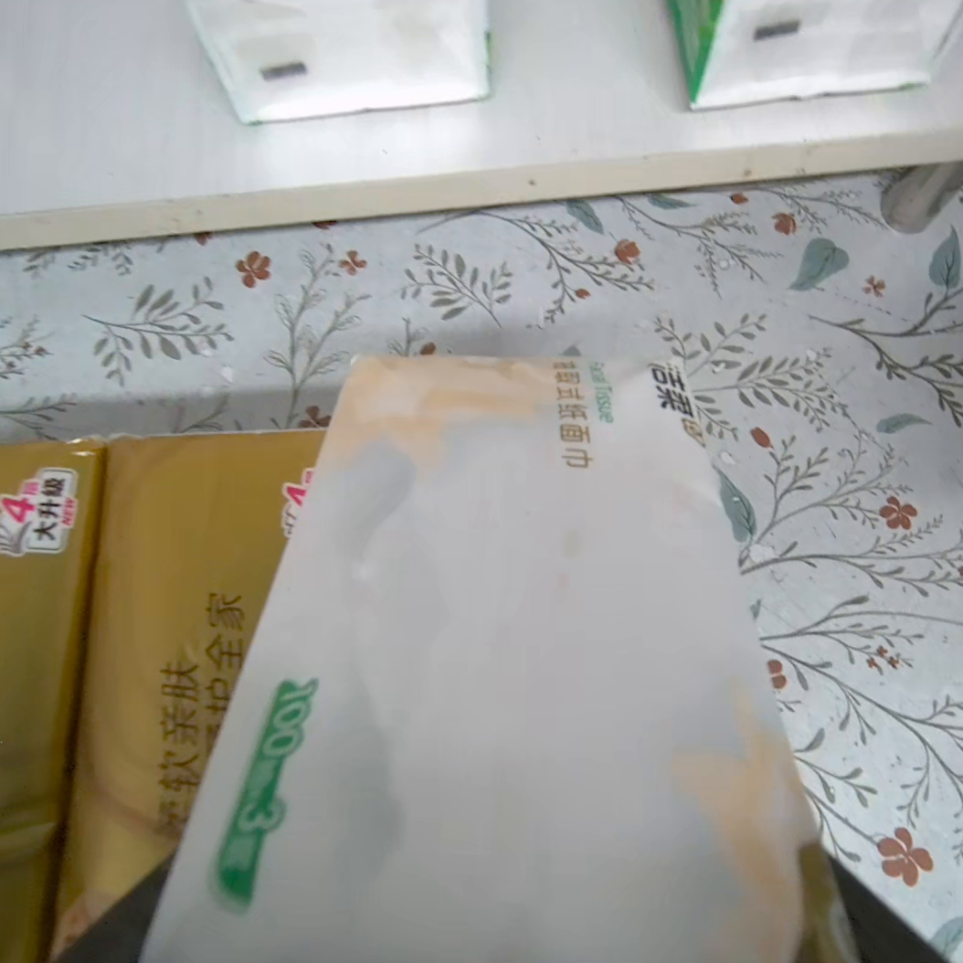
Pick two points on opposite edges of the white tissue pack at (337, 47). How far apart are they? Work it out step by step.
Physical size ~ 9.1 cm
Edge pixels: (205, 47), (488, 47)
Size in pixels = 488 - 205 = 283 px
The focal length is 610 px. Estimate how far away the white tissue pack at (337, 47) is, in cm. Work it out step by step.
Depth = focal length * physical size / size in pixels = 610 * 9.1 / 283 = 19.6 cm
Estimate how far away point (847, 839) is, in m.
0.224
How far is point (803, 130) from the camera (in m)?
0.221
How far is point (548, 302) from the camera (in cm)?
27.8
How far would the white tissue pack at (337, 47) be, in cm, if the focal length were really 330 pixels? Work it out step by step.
Depth = focal length * physical size / size in pixels = 330 * 9.1 / 283 = 10.6 cm
